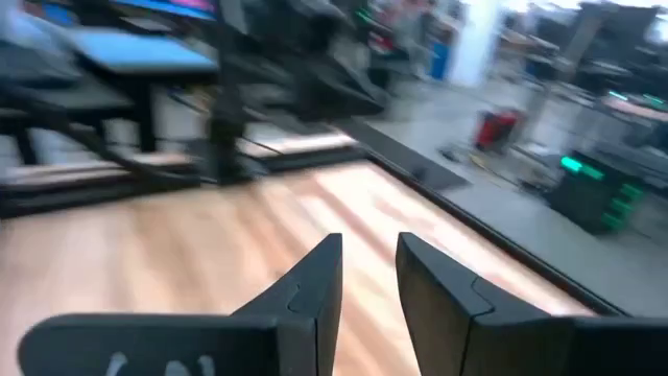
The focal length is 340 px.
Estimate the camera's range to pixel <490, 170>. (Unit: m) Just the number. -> 3.548
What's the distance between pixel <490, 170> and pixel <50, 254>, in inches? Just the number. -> 144.4
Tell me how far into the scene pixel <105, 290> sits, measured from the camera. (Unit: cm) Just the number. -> 44.2
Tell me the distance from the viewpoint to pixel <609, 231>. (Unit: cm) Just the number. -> 257.3
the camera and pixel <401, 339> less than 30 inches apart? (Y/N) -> Y
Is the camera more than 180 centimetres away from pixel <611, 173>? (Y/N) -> Y
